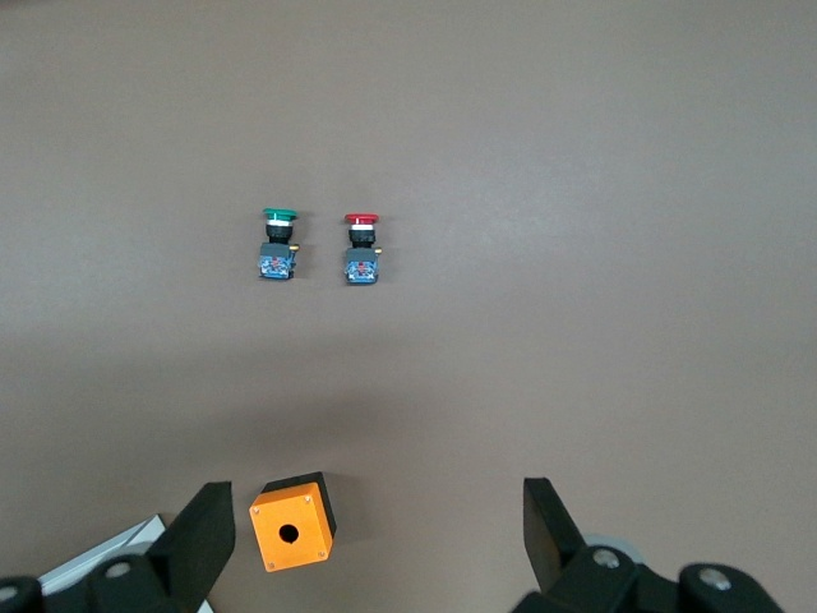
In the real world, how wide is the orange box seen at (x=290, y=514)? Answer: 8.8 centimeters
